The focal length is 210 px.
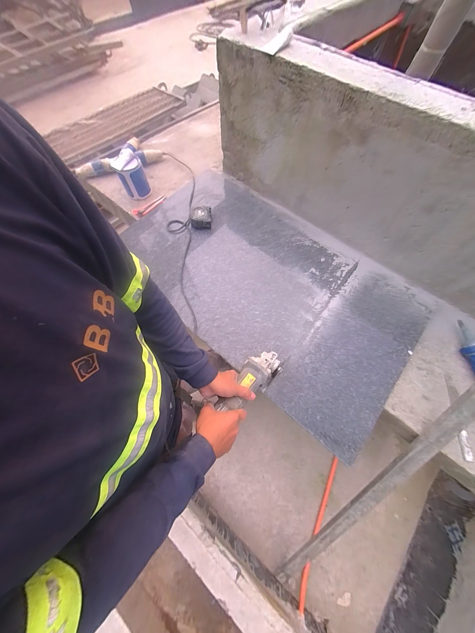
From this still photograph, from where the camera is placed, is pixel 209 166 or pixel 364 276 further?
pixel 209 166

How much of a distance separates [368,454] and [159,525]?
1321 millimetres

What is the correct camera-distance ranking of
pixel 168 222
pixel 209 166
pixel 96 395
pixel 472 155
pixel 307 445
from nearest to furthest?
pixel 96 395, pixel 472 155, pixel 168 222, pixel 209 166, pixel 307 445

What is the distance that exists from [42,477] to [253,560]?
1305 mm

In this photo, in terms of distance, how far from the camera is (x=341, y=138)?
1.940 feet

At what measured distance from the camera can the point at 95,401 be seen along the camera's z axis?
0.205 metres

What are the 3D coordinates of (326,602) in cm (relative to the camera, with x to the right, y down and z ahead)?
(40.8, 131.5, 95.5)

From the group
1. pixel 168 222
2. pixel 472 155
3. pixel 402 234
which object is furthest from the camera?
pixel 168 222

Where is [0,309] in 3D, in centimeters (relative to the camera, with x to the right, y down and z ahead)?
(-16.2, -0.5, 14.3)

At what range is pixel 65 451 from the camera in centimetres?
17.0

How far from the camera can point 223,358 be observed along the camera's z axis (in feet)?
2.029

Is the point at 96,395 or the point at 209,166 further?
the point at 209,166

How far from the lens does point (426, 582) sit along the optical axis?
2.918 ft

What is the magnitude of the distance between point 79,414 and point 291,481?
1.296m

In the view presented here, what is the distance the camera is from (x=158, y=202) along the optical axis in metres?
0.898

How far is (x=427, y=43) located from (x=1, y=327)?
1137mm

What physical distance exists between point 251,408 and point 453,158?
1244mm

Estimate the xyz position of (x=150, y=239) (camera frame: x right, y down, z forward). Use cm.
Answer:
(-33.7, -30.0, 80.8)

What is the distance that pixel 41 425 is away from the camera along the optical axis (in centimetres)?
16.0

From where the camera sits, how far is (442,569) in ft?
2.888

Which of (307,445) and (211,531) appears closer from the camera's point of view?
(211,531)

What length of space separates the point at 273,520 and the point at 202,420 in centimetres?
107.2

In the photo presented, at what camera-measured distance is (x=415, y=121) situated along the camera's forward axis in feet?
1.582
